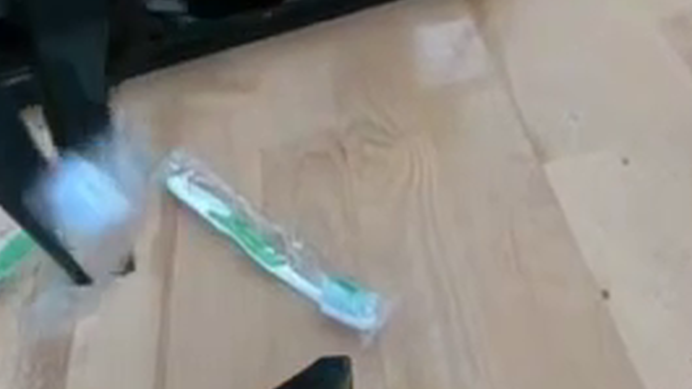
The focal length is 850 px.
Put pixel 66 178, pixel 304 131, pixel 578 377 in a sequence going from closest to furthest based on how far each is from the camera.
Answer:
pixel 66 178 < pixel 578 377 < pixel 304 131

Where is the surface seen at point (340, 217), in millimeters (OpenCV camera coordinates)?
(-1, 12, 417)

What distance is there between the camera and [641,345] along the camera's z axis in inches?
12.10

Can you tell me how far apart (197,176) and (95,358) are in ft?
0.415

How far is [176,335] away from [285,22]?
0.264 meters

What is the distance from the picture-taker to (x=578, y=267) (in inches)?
13.70

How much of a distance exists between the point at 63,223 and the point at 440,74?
0.341 metres

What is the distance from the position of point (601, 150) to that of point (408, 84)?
0.434ft

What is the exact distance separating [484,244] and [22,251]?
0.824 ft

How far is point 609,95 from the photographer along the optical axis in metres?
0.432

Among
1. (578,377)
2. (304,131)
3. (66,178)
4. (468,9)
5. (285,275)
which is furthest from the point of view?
(468,9)

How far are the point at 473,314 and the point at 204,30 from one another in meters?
0.317

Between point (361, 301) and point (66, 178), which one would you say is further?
point (361, 301)

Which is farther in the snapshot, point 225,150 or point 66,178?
point 225,150

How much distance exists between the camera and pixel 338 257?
396 mm

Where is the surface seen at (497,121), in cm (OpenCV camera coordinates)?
(8.1, -3.8, 44.1)

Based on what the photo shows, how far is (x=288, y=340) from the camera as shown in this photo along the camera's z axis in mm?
364

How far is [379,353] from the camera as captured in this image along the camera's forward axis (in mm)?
344

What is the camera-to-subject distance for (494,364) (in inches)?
12.67

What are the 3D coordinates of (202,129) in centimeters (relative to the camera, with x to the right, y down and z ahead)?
(-8.3, -3.8, 51.9)

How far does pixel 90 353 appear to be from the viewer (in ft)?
1.295

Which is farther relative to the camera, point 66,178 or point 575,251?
point 575,251

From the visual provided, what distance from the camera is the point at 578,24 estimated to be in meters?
0.490
